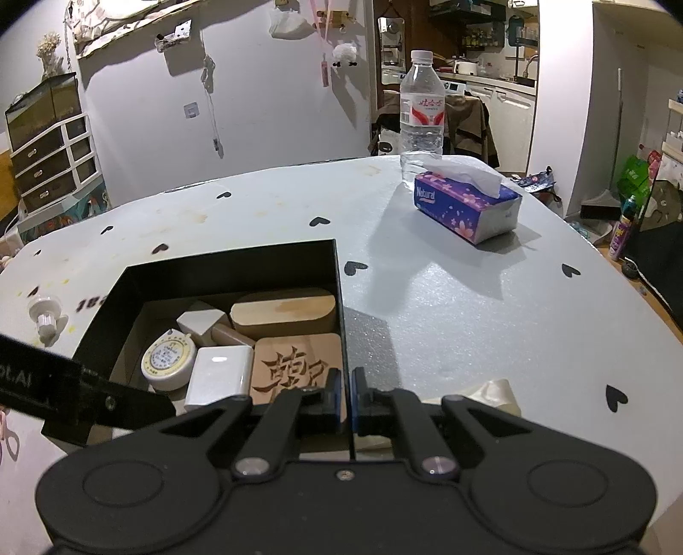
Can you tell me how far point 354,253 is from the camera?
345mm

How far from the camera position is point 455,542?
35 mm

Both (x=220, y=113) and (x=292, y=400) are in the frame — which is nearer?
(x=292, y=400)

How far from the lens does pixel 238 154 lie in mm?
1050

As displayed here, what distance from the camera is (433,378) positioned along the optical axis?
0.219 meters

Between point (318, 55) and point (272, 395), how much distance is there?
3.656 feet

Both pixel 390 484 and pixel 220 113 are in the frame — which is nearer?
pixel 390 484

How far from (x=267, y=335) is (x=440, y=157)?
1.230ft

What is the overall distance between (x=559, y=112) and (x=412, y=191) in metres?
1.450

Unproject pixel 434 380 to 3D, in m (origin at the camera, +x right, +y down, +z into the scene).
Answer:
(0.062, 0.060, 0.217)

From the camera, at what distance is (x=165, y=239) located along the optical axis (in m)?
0.410

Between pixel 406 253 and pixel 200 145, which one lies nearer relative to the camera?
pixel 406 253

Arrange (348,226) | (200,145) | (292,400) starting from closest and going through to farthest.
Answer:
(292,400) → (348,226) → (200,145)

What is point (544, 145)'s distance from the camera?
1.377 meters

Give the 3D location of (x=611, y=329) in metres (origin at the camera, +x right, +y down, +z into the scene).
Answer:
(0.259, 0.033, 0.233)

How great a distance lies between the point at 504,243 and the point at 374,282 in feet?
0.579

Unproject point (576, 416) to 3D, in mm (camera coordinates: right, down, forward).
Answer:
(168, 88, 178)

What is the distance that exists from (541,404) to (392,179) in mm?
430

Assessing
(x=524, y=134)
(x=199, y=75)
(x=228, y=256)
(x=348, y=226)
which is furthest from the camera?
(x=524, y=134)

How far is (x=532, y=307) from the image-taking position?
0.872ft

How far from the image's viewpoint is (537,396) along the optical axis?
19.6 centimetres

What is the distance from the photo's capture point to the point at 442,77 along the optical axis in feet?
7.374

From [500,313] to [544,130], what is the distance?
1.703 meters
